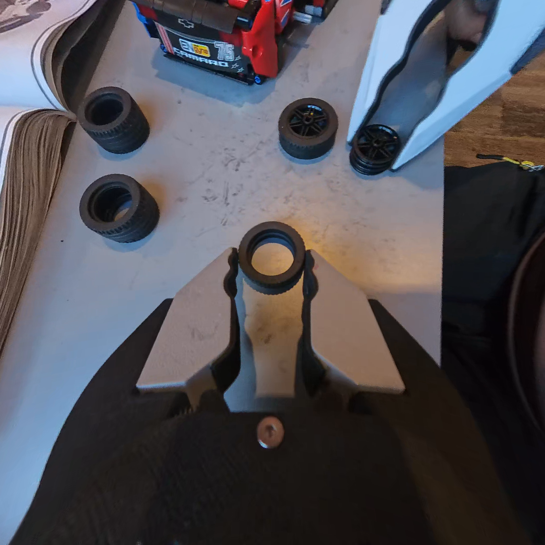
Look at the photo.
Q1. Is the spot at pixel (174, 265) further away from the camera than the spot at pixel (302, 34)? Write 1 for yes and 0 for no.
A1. 0

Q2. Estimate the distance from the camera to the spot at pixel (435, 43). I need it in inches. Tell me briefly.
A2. 7.4 inches, roughly.

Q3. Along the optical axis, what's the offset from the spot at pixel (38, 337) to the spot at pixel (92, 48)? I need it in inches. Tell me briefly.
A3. Estimated 2.5 inches.

